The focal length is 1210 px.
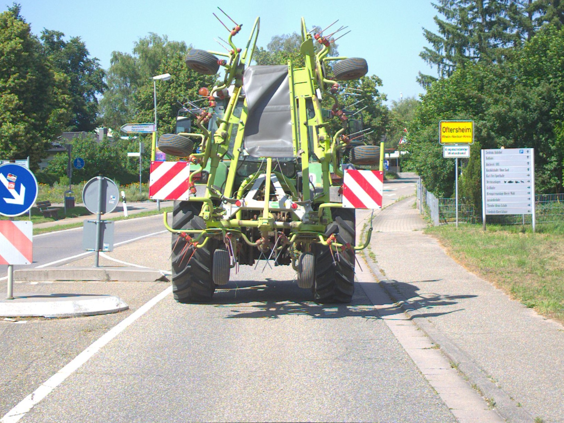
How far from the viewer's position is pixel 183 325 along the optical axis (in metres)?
13.3

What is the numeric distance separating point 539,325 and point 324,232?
8.17ft

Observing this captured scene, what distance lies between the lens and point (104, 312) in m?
13.8

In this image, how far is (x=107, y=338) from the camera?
12005 mm

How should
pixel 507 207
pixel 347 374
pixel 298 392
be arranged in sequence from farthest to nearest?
1. pixel 507 207
2. pixel 347 374
3. pixel 298 392

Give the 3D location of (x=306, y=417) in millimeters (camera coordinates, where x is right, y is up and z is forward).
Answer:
(161, -1374, 8093)

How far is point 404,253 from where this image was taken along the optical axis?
25964mm

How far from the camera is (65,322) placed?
13.4m

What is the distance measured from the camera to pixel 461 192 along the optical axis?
4080 centimetres

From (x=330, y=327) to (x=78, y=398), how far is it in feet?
15.8

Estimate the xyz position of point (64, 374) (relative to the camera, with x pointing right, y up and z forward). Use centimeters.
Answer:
(-177, -131, 983)

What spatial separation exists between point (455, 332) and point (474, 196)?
24023mm

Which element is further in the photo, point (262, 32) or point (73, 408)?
point (262, 32)

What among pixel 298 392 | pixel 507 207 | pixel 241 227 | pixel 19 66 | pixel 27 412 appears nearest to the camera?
pixel 27 412

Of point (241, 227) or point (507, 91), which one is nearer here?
point (241, 227)

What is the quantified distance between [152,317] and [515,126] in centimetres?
2755

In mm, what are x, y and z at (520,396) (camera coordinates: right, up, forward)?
(1711, -1319, 8662)

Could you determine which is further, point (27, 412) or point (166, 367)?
point (166, 367)

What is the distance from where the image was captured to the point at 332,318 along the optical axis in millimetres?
14167

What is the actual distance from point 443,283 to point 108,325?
659 cm

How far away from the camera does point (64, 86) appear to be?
193 feet

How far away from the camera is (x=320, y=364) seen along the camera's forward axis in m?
10.5

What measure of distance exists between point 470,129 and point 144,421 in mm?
27595
